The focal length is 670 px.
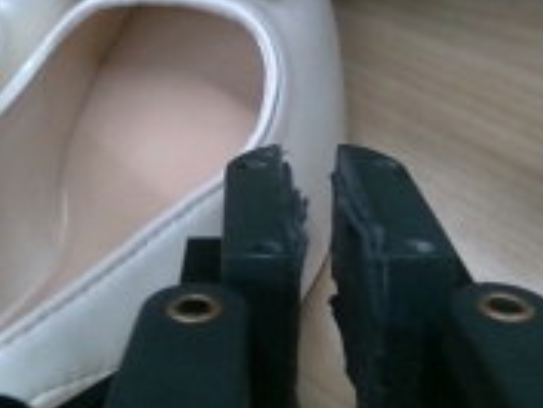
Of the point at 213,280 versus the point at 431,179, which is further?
the point at 431,179

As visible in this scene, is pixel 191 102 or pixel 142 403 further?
pixel 191 102

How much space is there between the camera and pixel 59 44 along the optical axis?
0.521ft

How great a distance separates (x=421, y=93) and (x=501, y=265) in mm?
48

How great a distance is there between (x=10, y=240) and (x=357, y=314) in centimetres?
10.5

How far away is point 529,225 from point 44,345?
101 millimetres

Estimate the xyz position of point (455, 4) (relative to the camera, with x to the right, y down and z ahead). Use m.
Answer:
(0.049, -0.053, 0.175)

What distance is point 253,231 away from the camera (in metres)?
0.080

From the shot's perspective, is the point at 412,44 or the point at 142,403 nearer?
the point at 142,403

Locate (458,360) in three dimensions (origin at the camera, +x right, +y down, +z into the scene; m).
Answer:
(0.019, 0.016, 0.069)

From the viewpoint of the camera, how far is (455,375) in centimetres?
6.9

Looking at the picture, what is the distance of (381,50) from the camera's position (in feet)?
0.574

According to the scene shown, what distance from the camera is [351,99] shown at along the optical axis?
17.1cm

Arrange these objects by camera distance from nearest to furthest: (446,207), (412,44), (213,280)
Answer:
(213,280) < (446,207) < (412,44)

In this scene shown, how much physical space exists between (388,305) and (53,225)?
119 mm

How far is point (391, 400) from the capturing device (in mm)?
80

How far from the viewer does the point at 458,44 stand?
16.9 cm

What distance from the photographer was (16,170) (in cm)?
15.6

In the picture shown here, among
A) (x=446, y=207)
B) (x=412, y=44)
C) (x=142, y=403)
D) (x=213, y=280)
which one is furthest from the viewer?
(x=412, y=44)

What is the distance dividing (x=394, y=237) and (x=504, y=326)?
0.017 metres

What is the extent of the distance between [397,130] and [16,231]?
0.096 meters

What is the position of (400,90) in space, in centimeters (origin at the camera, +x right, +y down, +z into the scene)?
(3.2, -2.9, 16.8)

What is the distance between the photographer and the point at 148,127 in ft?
0.578
